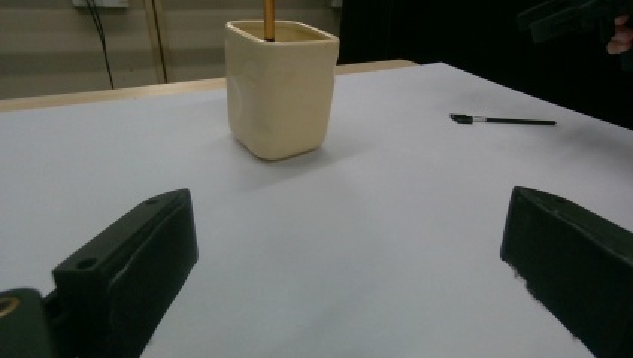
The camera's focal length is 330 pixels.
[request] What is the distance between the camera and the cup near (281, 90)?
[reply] approx. 265 mm
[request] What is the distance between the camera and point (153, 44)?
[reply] approx. 1307 mm
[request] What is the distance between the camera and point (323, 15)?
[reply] approx. 1736 mm
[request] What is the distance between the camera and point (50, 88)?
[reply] approx. 1167 mm
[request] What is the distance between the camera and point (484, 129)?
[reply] approx. 434 mm
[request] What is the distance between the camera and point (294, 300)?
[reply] approx. 193 mm
